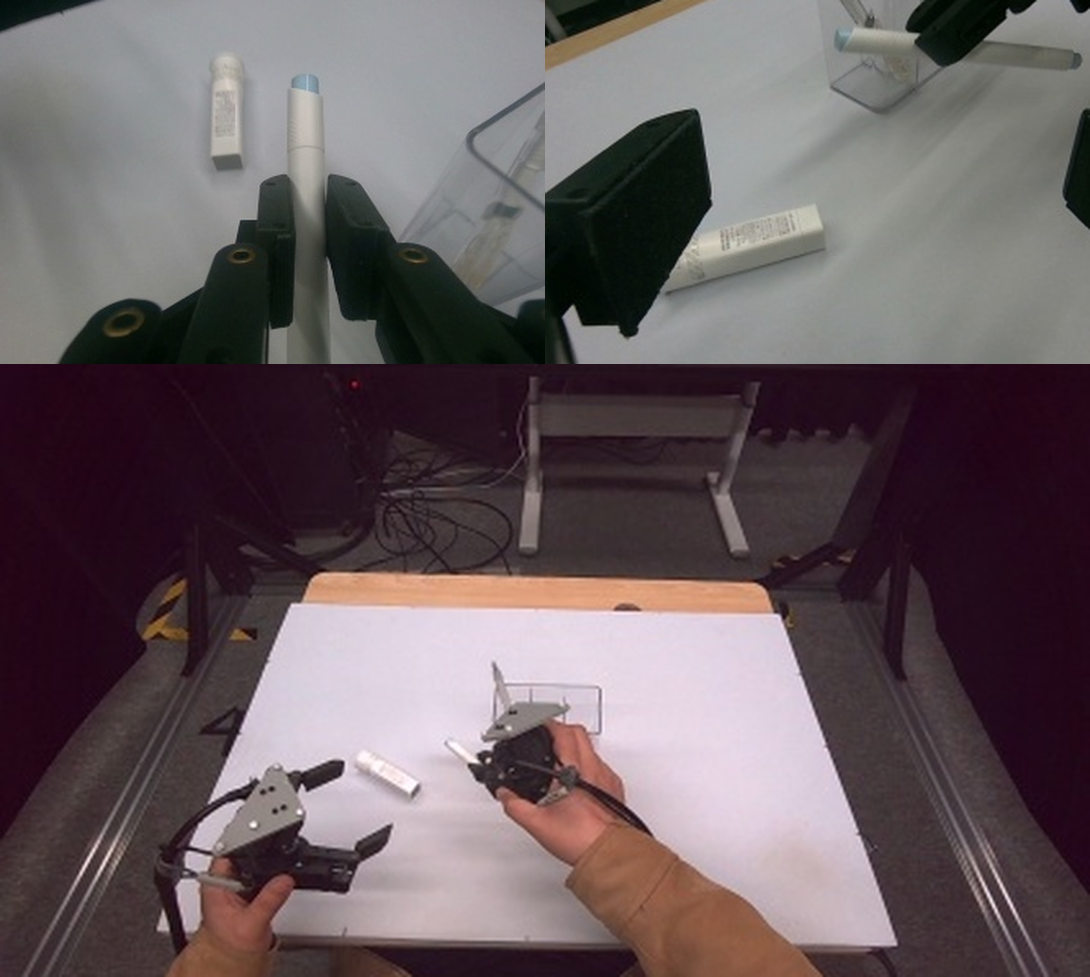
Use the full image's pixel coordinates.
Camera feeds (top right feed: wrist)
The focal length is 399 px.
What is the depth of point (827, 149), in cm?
27.6
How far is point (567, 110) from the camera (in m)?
0.328
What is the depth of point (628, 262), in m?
0.068
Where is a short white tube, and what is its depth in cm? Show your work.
Position in the image: (749, 246)
Endpoints: (734, 226), (746, 270)
Size in pixels = √((746 - 734)² + (270 - 226)²) = 46 px
True size ≈ 2.4 cm
Distance from the camera = focal length · true size / size in pixels = 399 · 2.4 / 46 = 20.8 cm
